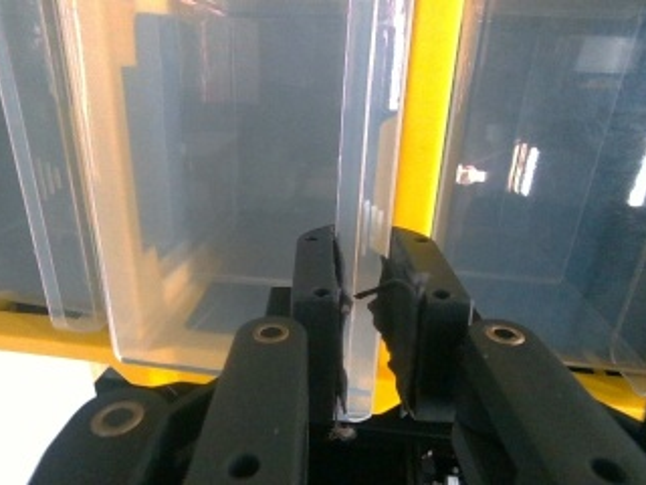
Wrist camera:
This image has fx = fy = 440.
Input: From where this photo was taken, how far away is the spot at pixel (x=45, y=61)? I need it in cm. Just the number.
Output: 12.0
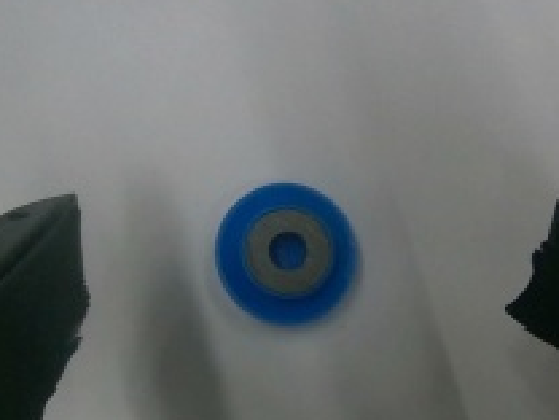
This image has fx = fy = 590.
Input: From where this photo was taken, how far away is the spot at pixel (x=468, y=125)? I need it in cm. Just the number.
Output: 13.8
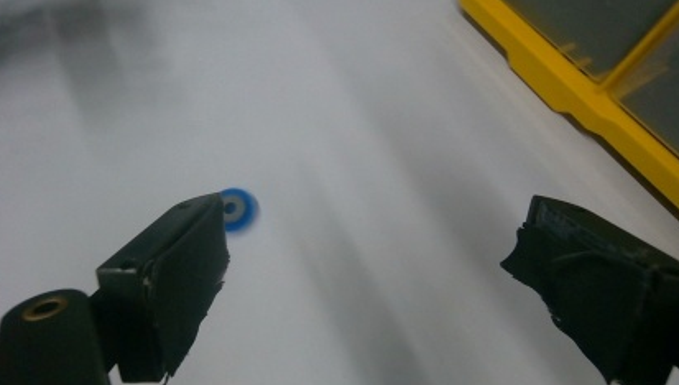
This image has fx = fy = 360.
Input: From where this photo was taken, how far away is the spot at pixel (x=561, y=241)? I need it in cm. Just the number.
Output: 8.0
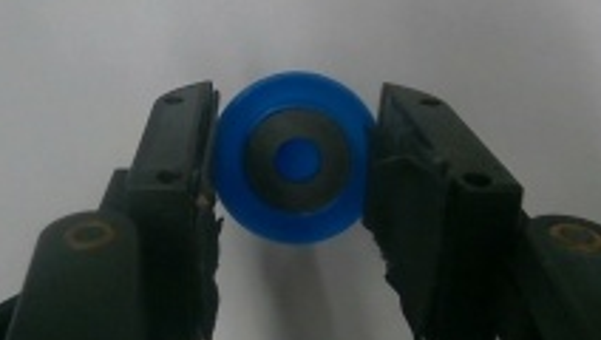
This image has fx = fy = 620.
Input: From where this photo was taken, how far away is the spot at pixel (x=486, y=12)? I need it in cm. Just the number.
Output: 15.0
